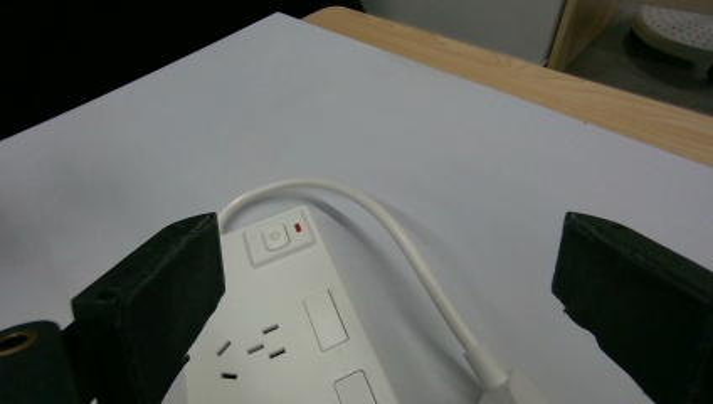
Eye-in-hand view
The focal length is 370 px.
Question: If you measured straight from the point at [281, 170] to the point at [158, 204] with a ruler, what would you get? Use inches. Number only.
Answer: 3.7

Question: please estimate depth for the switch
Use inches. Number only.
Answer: 8.2

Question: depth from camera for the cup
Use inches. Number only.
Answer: not in view

